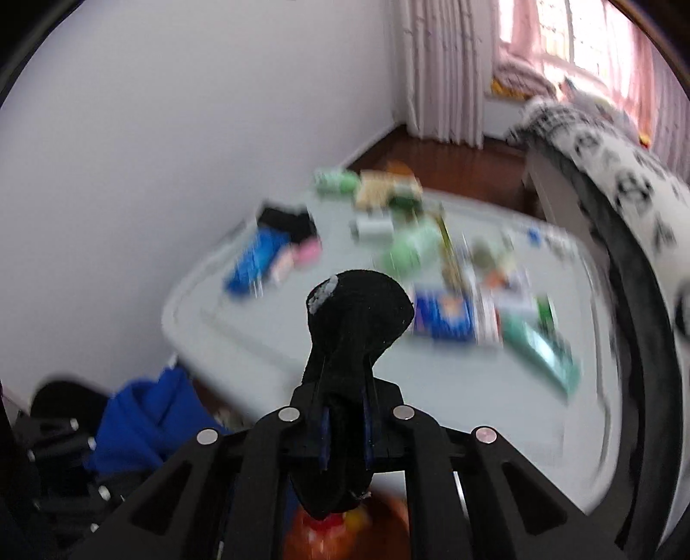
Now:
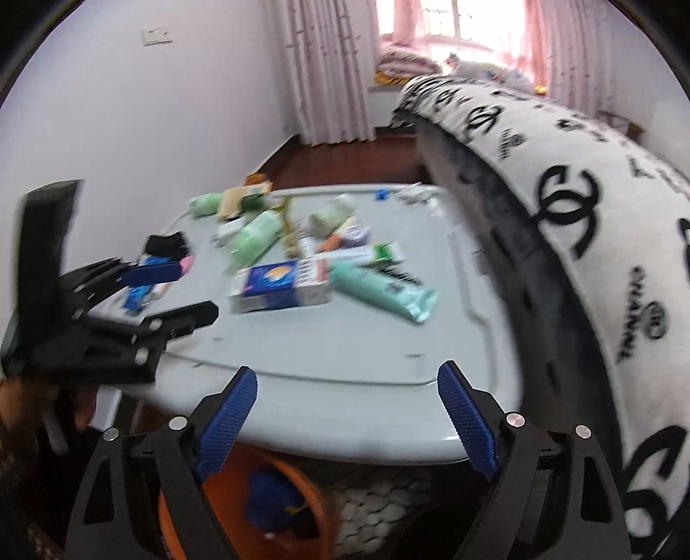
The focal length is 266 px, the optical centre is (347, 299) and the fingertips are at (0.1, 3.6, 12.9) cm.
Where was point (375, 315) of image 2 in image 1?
[532, 377]
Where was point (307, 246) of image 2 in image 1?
[472, 281]
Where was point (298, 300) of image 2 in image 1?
[467, 345]
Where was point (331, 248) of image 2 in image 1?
[494, 289]
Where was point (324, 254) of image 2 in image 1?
[493, 298]
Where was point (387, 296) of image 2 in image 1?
[549, 363]
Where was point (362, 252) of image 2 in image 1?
[526, 304]
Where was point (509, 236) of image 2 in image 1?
[643, 331]
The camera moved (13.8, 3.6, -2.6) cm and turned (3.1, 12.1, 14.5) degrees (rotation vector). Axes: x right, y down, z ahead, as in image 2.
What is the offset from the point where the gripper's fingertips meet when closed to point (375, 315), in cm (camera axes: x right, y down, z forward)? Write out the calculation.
Same point in image 1: (532, 377)
Lens distortion: too large to triangulate
Estimated depth ~ 28.7 cm
Right of the camera = (x - centre x) * depth / focal length = (375 - 347) * 28.7 / 266 = 3.0 cm
Down from the camera = (y - centre y) * depth / focal length = (315 - 299) * 28.7 / 266 = 1.7 cm
Offset = (right, down, depth) - fingertips = (3.0, 1.7, 28.7) - (0.1, 3.6, 12.9) = (2.9, -1.9, 15.8) cm
If I closed now, would that point be between the fingertips? no
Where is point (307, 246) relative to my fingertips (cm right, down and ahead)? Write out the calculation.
Same point in image 1: (472, 281)
Lens distortion: too large to triangulate
Estimated depth ~ 36.7 cm
Right of the camera = (x - centre x) * depth / focal length = (307 - 347) * 36.7 / 266 = -5.5 cm
Down from the camera = (y - centre y) * depth / focal length = (246 - 299) * 36.7 / 266 = -7.3 cm
Offset = (right, down, depth) - fingertips = (-5.5, -7.3, 36.7) - (0.1, 3.6, 12.9) = (-5.6, -10.9, 23.8) cm
If I closed now, would that point be between the fingertips? no
